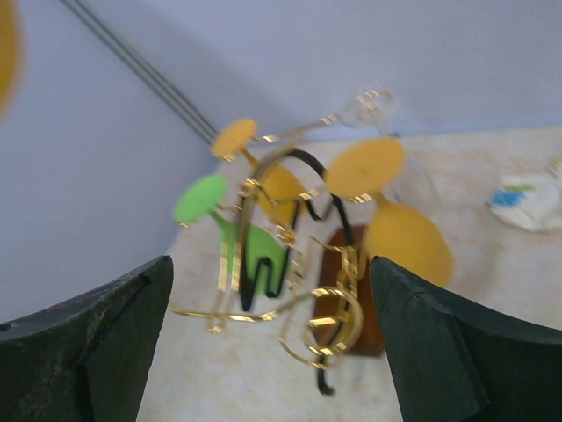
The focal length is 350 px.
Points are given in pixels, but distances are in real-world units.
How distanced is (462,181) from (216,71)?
1.884 ft

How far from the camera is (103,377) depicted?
87mm

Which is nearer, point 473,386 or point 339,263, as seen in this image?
point 473,386

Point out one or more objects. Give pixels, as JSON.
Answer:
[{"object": "wine glass rack", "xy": [343, 309]}]

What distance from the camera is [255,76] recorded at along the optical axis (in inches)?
29.50

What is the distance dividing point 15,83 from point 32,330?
33.03 inches

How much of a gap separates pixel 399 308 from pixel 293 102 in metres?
0.719

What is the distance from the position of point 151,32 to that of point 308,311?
27.10 inches

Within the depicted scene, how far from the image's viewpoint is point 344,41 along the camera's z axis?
579 millimetres

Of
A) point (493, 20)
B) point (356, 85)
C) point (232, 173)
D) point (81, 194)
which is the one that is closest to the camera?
point (493, 20)

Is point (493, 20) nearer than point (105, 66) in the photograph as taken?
Yes

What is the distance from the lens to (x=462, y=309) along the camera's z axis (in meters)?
0.087

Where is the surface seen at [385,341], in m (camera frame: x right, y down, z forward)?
(0.039, 0.047, 0.127)

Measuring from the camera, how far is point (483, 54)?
0.494 m

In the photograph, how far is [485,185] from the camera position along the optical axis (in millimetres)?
516

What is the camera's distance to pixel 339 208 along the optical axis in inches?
20.70

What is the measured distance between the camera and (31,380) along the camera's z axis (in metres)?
0.062

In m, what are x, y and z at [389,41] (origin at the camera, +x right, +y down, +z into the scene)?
(0.173, -0.274, 0.544)
